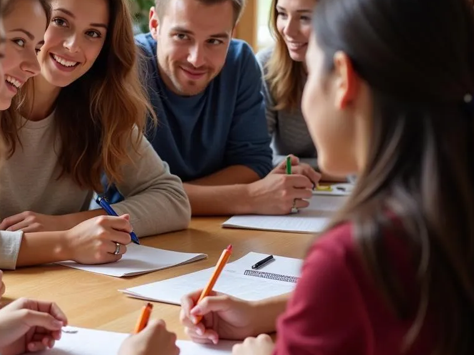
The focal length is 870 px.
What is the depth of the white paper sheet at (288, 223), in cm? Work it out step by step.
Edge pixels: (222, 226), (346, 198)
Real size across the line of sight: about 31.8 cm
Size in the image = sqrt((346 - 222)^2 + (226 - 198)^2) = 127 px
Depth = focal length * real size / size in the image = 870 * 31.8 / 127 = 217.8 cm
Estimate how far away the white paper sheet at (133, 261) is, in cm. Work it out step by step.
Edge pixels: (59, 264), (206, 255)
Real size across the line of sight: about 29.7 cm
Size in the image = sqrt((206 - 59)^2 + (264 - 255)^2) = 147 px
Depth = focal length * real size / size in the image = 870 * 29.7 / 147 = 175.8 cm
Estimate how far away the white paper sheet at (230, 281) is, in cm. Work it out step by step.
Edge pixels: (122, 290), (296, 280)
Real size across the line of sight: about 32.1 cm
Size in the image = sqrt((296 - 122)^2 + (290 - 280)^2) = 174 px
Depth = focal length * real size / size in the image = 870 * 32.1 / 174 = 160.5 cm
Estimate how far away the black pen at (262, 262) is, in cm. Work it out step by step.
Edge pixels: (251, 268), (273, 256)
Real size across the line of sight: about 5.0 cm
Size in the image = sqrt((273 - 251)^2 + (268 - 256)^2) = 25 px
Depth = focal length * real size / size in the image = 870 * 5.0 / 25 = 174.0 cm
